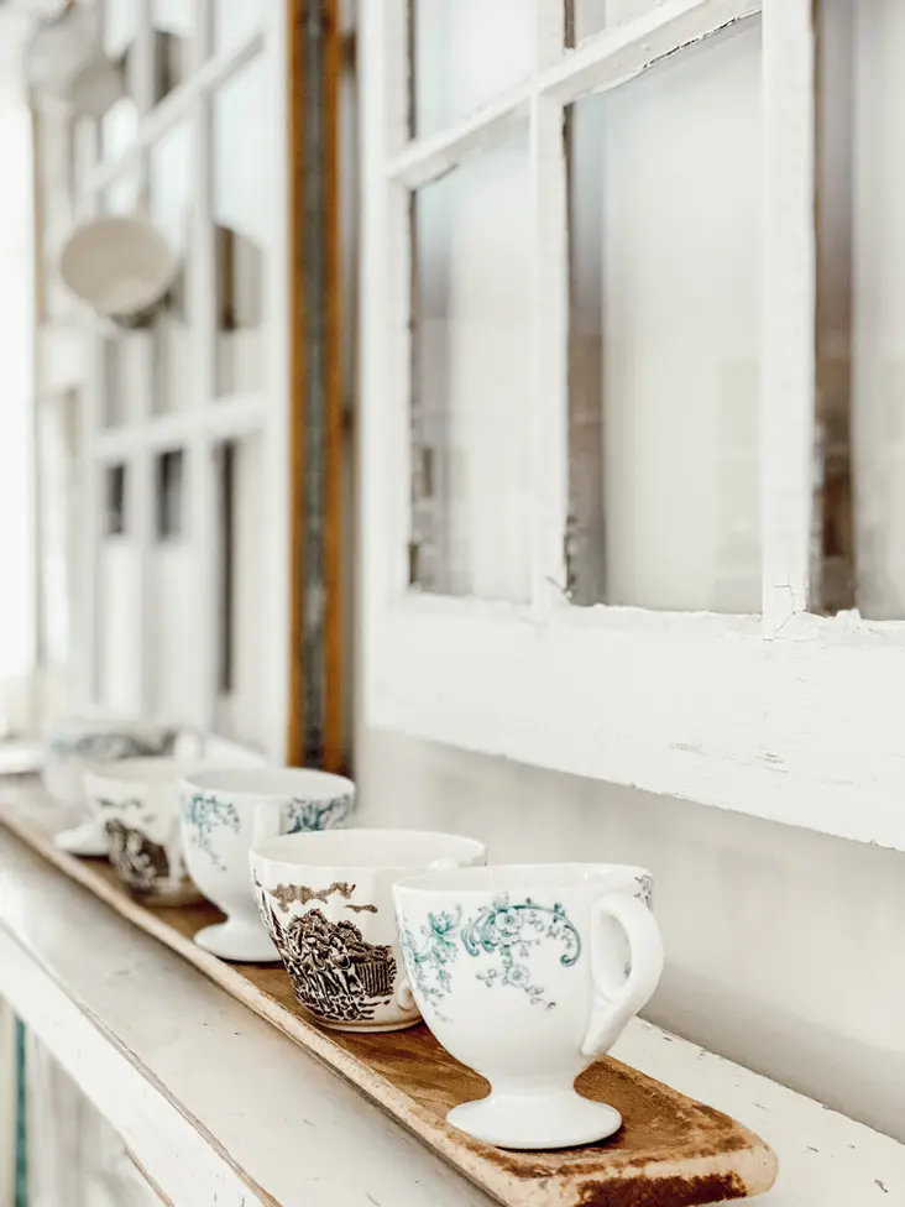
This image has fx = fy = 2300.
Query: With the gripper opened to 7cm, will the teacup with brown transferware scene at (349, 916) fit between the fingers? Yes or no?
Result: no
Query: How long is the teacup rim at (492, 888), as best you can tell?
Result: 9.0cm
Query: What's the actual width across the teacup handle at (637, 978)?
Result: 2.3cm
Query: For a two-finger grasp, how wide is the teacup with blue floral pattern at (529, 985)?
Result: 9.4cm
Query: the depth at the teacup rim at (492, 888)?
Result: 81.4cm
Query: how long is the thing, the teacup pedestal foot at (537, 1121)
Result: 5.9cm
